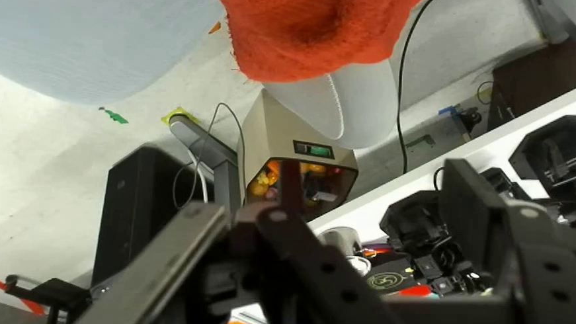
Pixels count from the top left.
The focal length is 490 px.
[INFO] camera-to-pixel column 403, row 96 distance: 1513 millimetres
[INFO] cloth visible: yes
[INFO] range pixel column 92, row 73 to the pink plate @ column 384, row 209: no pink plate in this image
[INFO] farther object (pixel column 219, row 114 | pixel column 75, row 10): pixel column 219, row 114
